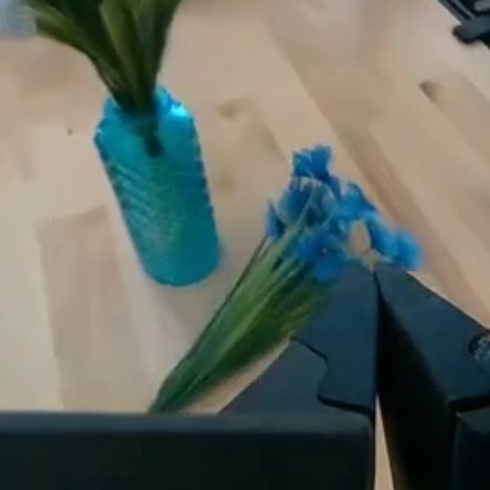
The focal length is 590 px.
Measured side to side, is the vase larger than 3 cm? (yes/no) Yes
